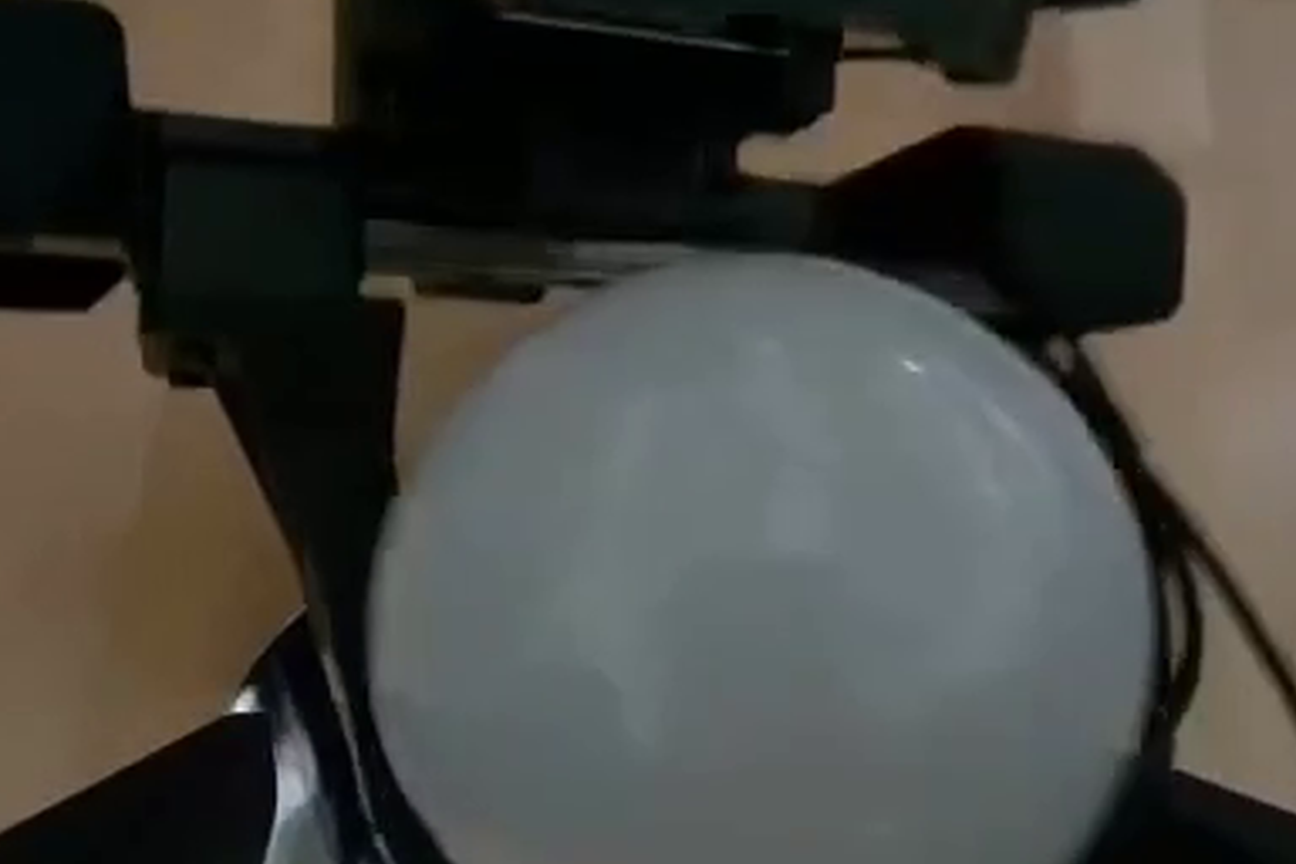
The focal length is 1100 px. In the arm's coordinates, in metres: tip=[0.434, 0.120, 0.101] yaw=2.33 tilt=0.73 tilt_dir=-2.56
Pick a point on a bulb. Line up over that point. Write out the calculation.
Bulb: pixel (757, 646)
Going straight down, the gripper lands at: (634, 756)
Error right in the picture ≈ 0.002 m
Error up in the picture ≈ 0.004 m
Picture right, in the arm's axes = (cos(yaw), sin(yaw)) = (cos(2.33), sin(2.33)) = (-0.688, 0.725)
Picture up, in the arm's axes = (-sin(yaw), cos(yaw)) = (-0.725, -0.688)
Move = error right × picture right + error up × picture up = 0.002 × (-0.688, 0.725) + 0.004 × (-0.725, -0.688) = (-0.004, -0.001) m
New position = tip + move = (0.434, 0.120) + (-0.004, -0.001) = (0.430, 0.119) m
Length of the move = √((-0.004)² + (-0.001)²) = 0.004 m
Lined up to begin with (within 0.02 m)? 0.004 < 0.02, so yes
